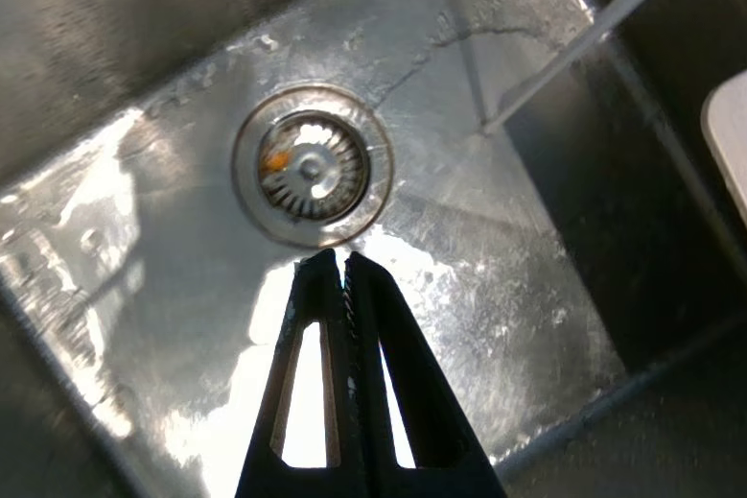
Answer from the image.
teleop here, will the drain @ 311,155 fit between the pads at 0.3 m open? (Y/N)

Y

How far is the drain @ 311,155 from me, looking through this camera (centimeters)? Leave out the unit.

45.0

